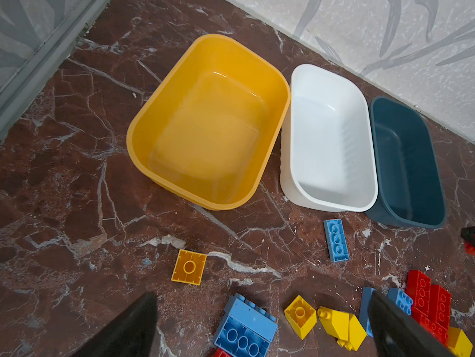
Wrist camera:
If one arm comes in from the left edge of the photo and another from the right, which arm is farther from the blue lego at pixel x=334, y=227, left or right?
left

Moving the teal container at pixel x=410, y=202 which way, right or left, would make it less off-centre in the picture?
left

A guess about which side of the big blue brick at pixel x=243, y=311 the blue lego at pixel x=334, y=227 is on turned out incorrect. Which side was guessed, left or right?
left

If this photo were mirrored horizontally, would the big blue brick at pixel x=243, y=311 appear to the left or right of the red lego at pixel x=418, y=282?
right

